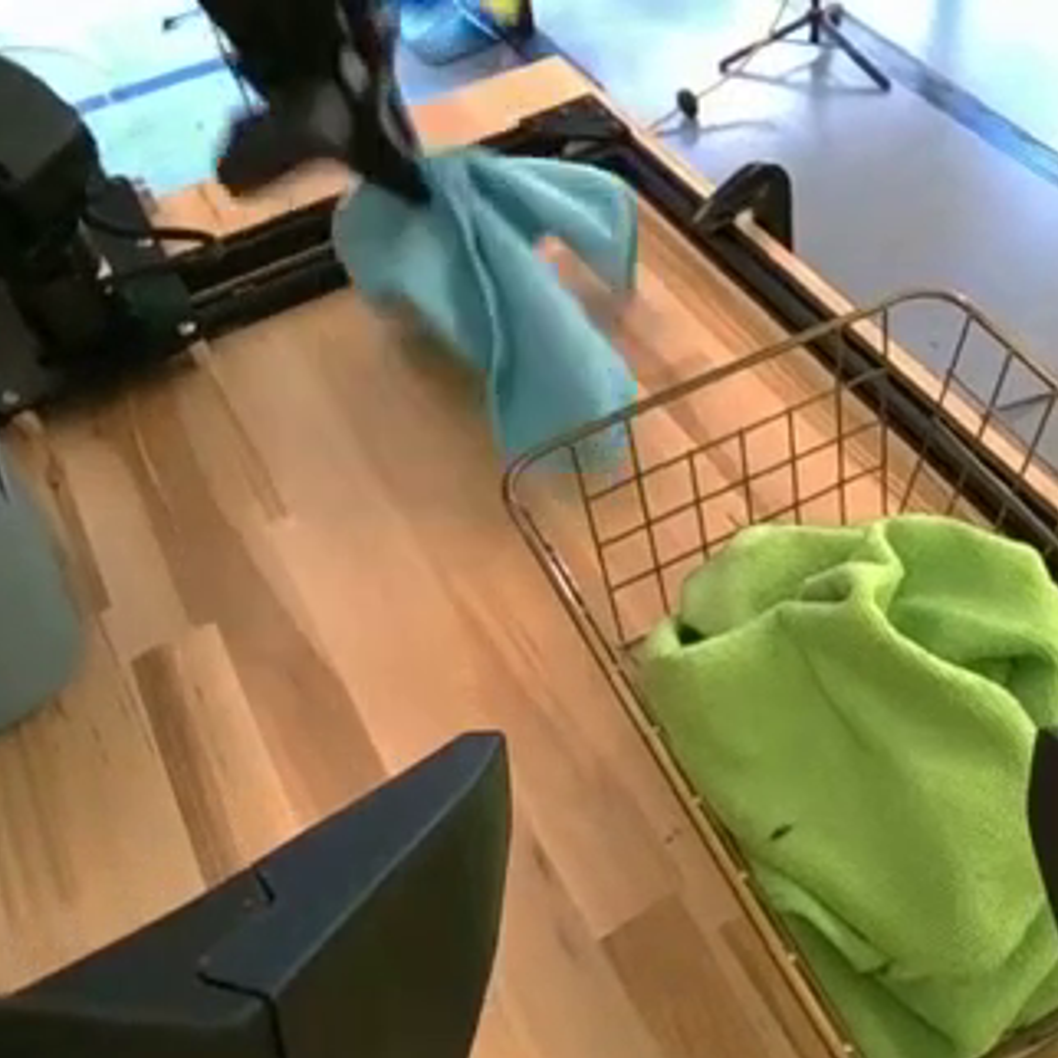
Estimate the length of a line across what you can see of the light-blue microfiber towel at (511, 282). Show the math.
Physical size ≈ 15.6 cm
Edges: (454, 152), (574, 426)
Size in pixels = √((574 - 454)² + (426 - 152)²) = 299 px
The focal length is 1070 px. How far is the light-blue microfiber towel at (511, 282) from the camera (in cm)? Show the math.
Distance from the camera = focal length × physical size / size in pixels = 1070 × 15.6 / 299 = 55.8 cm
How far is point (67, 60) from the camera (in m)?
2.80
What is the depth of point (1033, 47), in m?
2.53
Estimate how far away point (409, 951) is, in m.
0.08
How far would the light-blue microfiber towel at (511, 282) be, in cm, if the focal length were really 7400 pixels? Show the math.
Distance from the camera = focal length × physical size / size in pixels = 7400 × 15.6 / 299 = 386.1 cm
